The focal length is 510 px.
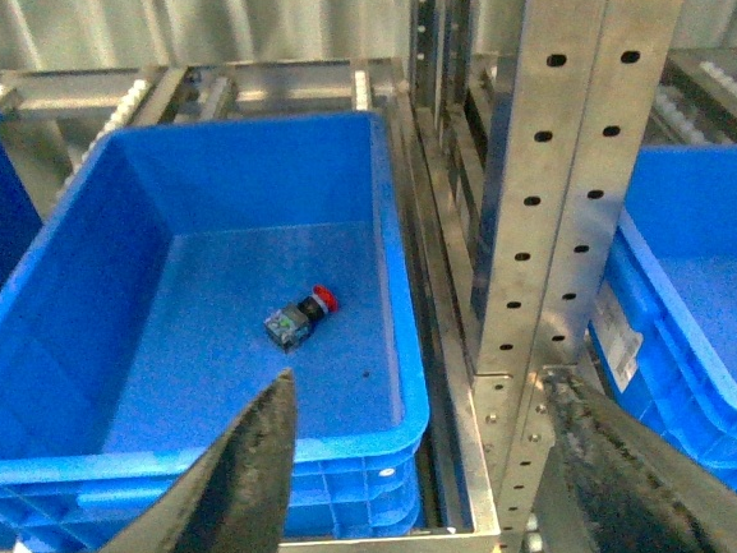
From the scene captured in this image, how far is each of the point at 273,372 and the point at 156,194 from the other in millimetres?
313

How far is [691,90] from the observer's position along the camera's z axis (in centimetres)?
99.7

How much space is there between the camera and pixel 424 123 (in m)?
0.954

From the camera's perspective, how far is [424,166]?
837 millimetres

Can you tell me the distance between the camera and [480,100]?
3.098 feet

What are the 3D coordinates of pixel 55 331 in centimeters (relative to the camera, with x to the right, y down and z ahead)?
(-28.7, 5.0, 46.9)

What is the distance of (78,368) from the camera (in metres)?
0.493

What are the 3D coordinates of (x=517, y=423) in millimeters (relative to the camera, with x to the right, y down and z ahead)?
(157, 154, 528)

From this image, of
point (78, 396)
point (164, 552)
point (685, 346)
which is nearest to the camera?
point (164, 552)

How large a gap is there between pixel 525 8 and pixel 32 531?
1.568 ft

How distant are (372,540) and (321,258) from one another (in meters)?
0.366

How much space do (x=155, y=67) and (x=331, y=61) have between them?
0.369m

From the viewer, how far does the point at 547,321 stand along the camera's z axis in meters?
0.438

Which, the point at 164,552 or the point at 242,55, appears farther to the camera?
the point at 242,55

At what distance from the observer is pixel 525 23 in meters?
0.272

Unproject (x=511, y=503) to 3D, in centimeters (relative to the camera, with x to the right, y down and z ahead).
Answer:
(18.3, 29.1, 64.1)

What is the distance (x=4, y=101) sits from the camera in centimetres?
101.8

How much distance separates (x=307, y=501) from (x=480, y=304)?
0.209 m

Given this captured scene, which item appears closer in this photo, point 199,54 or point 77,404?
point 77,404

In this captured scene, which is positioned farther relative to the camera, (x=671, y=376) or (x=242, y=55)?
(x=242, y=55)

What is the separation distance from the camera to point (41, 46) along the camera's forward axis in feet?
3.420

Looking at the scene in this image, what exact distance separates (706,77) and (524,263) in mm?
908

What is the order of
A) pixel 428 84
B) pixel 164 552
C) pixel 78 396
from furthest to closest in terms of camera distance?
pixel 428 84 > pixel 78 396 > pixel 164 552
